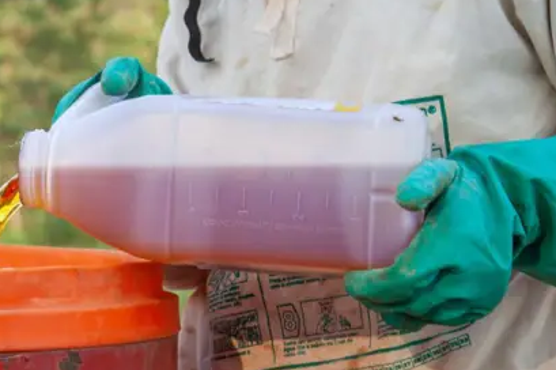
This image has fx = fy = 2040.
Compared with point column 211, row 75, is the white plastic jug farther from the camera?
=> Nope.
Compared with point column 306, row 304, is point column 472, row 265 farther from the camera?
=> Nope.
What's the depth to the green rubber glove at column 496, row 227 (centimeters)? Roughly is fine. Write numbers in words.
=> One hundred thirty centimetres.
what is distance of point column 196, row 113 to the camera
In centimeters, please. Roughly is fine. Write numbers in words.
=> One hundred thirty-five centimetres.
